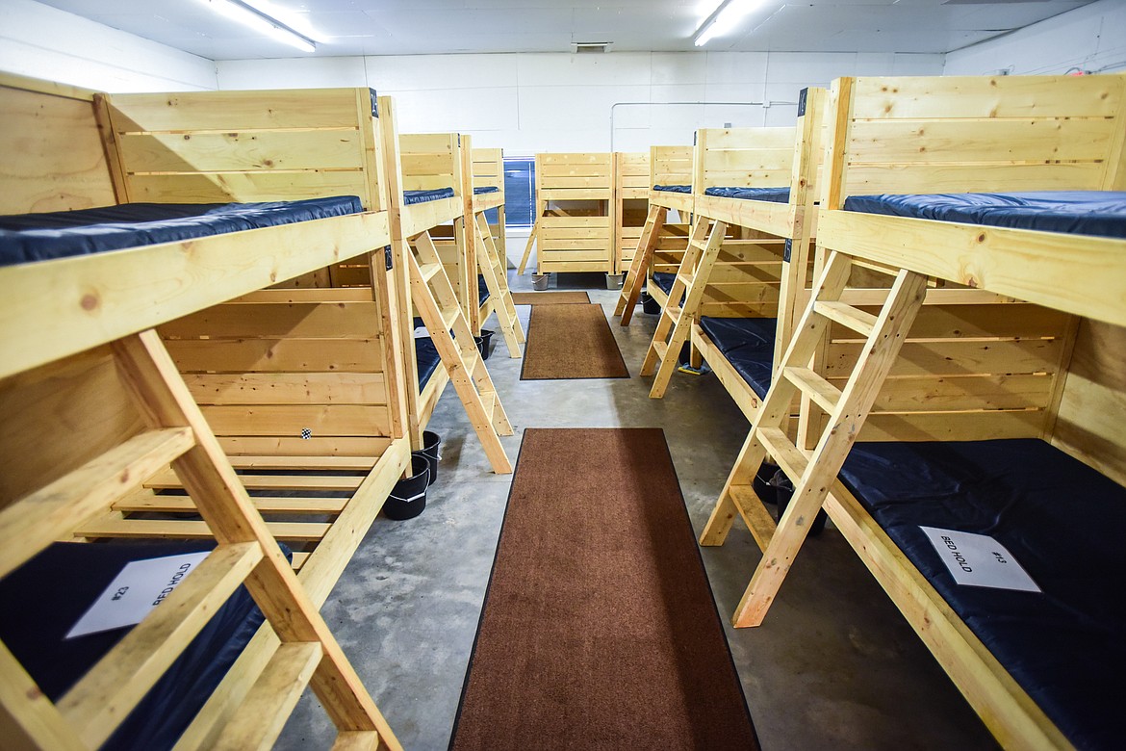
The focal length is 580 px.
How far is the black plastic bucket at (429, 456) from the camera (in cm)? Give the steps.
Edge pixels: (437, 434), (429, 483)
Physical size ≈ 24.3 cm
Apparent size = √((437 − 429)² + (483 − 434)²) = 50 px
Depth = focal length × physical size / apparent size = 580 × 24.3 / 50 = 281.9 cm
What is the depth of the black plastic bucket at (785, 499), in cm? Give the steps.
Edge pixels: (773, 479), (824, 527)
Physical size ≈ 29.3 cm
Apparent size = √((824 − 773)² + (527 − 479)²) = 70 px
Depth = focal length × physical size / apparent size = 580 × 29.3 / 70 = 242.8 cm
